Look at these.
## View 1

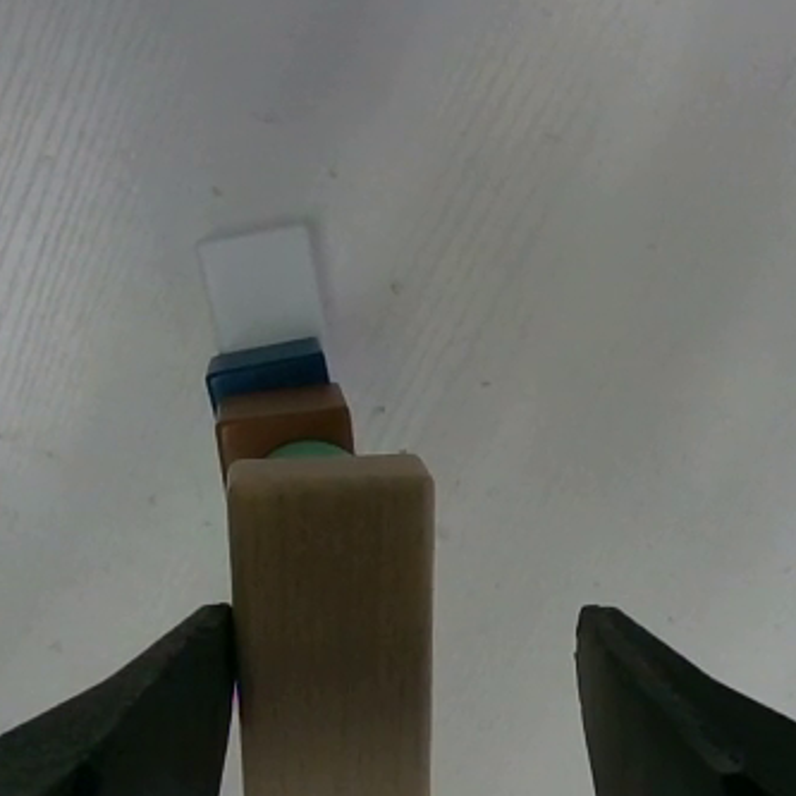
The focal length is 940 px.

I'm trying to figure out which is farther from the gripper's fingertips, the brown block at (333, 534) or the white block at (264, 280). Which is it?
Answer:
the white block
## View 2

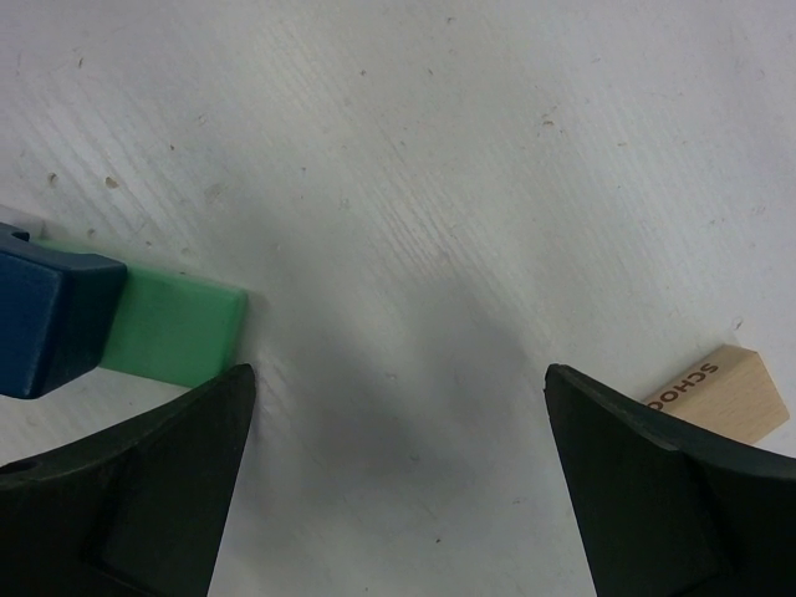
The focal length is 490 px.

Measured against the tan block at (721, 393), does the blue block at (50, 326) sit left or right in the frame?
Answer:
left
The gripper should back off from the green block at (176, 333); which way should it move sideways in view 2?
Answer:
right
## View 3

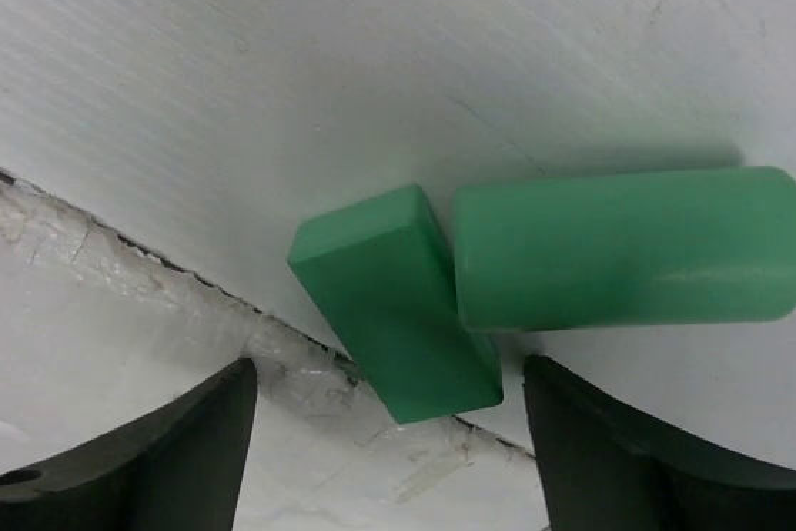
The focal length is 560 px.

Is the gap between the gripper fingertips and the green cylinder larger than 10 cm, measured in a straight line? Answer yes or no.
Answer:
no
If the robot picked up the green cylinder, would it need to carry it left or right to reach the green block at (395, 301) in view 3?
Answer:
left
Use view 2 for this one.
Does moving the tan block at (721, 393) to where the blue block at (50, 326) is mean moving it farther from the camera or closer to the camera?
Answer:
closer
